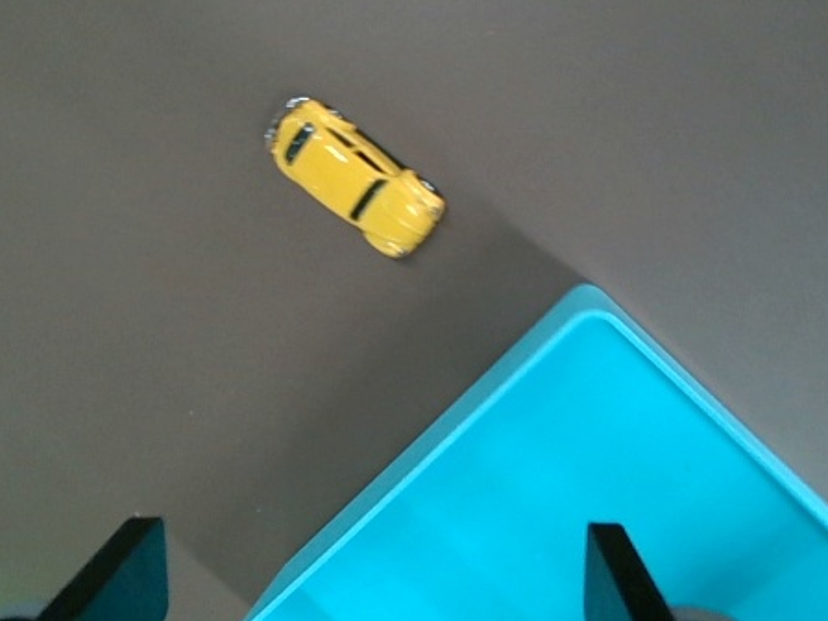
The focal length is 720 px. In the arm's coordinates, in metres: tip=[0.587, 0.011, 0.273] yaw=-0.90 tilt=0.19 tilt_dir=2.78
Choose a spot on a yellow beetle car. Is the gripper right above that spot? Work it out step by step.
Yellow beetle car: at (320, 150)
Spot straight below the gripper: (484, 279)
Error right in the image ≈ -0.085 m
Error up in the image ≈ 0.079 m
Image right, in the arm's axes = (cos(yaw), sin(yaw)) = (cos(-0.90), sin(-0.90)) = (0.622, -0.783)
Image up, in the arm's axes = (-sin(yaw), cos(yaw)) = (0.783, 0.622)
Move = error right × image right + error up × image up = -0.085 × (0.622, -0.783) + 0.079 × (0.783, 0.622) = (0.009, 0.116) m
Target = tip + move = (0.587, 0.011) + (0.009, 0.116) = (0.596, 0.127) m
Distance to move = √(0.009² + 0.116²) = 0.116 m
Lined up (within 0.02 m)? 0.116 ≥ 0.02, so no
